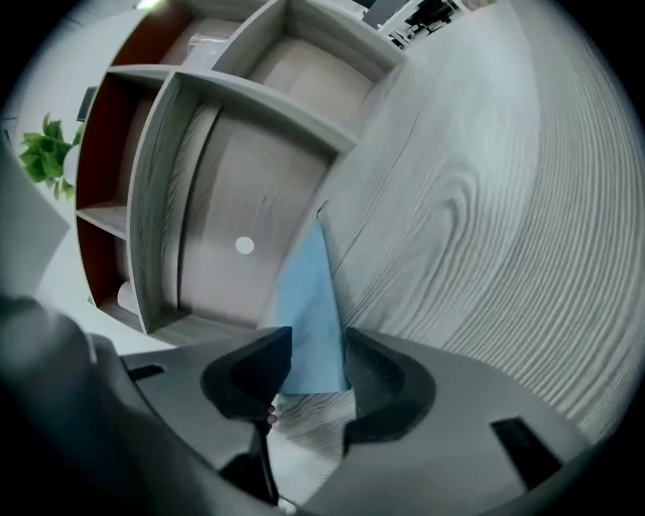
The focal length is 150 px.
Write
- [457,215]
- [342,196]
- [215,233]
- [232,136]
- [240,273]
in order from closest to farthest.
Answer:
1. [457,215]
2. [342,196]
3. [232,136]
4. [215,233]
5. [240,273]

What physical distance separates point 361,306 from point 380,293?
0.02m

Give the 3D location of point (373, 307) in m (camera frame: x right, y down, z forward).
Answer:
(0.037, 0.038, 0.101)

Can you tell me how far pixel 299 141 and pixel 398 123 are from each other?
244mm

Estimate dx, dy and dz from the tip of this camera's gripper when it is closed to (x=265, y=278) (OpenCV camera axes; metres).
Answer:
(-0.156, 0.018, 0.326)

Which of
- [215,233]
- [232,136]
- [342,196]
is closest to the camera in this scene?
[342,196]

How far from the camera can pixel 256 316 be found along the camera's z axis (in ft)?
1.58

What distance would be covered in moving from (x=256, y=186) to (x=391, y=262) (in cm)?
34.2

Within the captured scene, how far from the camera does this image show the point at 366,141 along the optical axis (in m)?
0.19

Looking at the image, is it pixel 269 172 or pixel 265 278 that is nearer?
pixel 269 172

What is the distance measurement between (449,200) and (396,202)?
4.4cm

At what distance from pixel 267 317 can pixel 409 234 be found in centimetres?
39.0

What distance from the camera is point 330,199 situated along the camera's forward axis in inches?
9.67

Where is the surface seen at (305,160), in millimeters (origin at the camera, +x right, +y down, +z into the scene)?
(-35, -223, 326)

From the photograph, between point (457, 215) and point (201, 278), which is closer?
point (457, 215)

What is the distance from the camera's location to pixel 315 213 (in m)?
0.29

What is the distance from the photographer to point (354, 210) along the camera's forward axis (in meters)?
0.17

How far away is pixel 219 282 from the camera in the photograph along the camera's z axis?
396 millimetres

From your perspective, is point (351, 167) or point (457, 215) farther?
point (351, 167)

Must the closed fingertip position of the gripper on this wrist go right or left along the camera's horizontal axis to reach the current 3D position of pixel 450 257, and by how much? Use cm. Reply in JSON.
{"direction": "right", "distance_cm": 7.5}

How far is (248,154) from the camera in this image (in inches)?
11.27

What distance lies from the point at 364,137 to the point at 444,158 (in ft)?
0.57

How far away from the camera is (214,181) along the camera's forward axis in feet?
0.95

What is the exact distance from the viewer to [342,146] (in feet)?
0.84

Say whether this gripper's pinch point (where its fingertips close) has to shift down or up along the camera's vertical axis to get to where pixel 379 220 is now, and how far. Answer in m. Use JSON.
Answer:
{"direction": "up", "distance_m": 0.083}

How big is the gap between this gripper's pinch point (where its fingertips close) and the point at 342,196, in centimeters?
17.5

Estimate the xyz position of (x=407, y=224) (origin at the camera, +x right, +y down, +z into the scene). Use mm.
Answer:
(61, -21, 97)
